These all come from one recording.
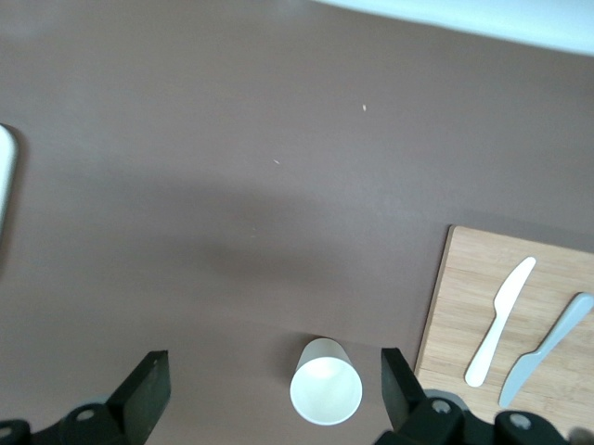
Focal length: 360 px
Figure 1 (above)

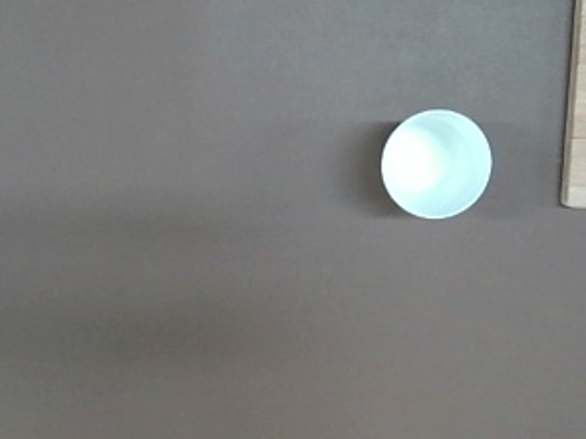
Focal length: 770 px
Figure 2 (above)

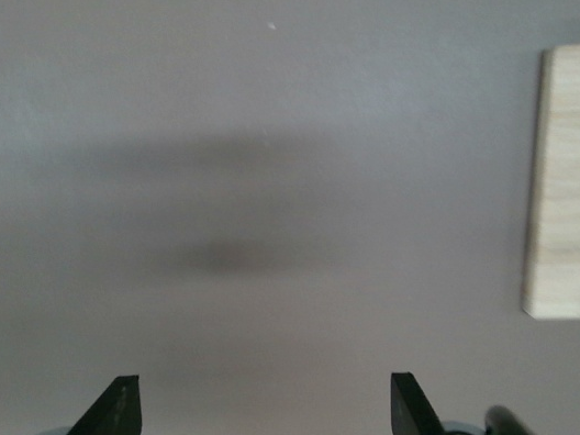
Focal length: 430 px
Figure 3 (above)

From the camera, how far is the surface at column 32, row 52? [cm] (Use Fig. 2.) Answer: 60.4
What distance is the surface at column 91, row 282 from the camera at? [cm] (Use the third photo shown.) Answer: 42.1
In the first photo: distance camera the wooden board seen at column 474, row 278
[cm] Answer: 43.3
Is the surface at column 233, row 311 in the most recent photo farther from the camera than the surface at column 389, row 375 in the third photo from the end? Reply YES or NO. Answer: YES
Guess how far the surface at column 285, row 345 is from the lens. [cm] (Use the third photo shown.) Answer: 42.4
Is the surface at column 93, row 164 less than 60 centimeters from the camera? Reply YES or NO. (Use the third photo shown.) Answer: YES
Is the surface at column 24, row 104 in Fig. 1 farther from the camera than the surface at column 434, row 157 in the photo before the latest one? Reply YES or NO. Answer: NO
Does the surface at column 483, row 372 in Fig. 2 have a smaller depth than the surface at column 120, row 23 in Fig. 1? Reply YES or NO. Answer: NO
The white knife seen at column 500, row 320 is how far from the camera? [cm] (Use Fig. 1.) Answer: 43.3
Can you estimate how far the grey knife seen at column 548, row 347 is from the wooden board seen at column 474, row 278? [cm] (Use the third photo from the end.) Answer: 12.2
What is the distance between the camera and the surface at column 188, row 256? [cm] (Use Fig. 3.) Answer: 41.0
